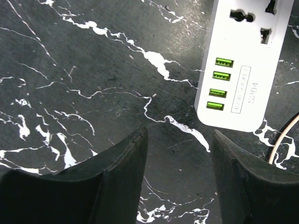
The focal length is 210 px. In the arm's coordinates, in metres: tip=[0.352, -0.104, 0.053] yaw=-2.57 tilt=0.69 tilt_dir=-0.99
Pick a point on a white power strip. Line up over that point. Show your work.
White power strip: pixel (245, 62)
Spot straight below the gripper: (178, 120)
Offset right in the image: about 0.046 m
Offset up in the image: about 0.049 m
Image right, in the arm's axes = (cos(yaw), sin(yaw)) = (cos(-2.57), sin(-2.57)) = (-0.841, -0.541)
Image up, in the arm's axes = (-sin(yaw), cos(yaw)) = (0.541, -0.841)
Move = offset right * image right + offset up * image up = 0.046 * (-0.841, -0.541) + 0.049 * (0.541, -0.841) = (-0.012, -0.066) m
New position = tip + move = (0.352, -0.104) + (-0.012, -0.066) = (0.340, -0.170) m
Distance to move = sqrt((-0.012)^2 + (-0.066)^2) = 0.067 m
Lined up before moving (within 0.02 m)? 0.067 >= 0.02, so no
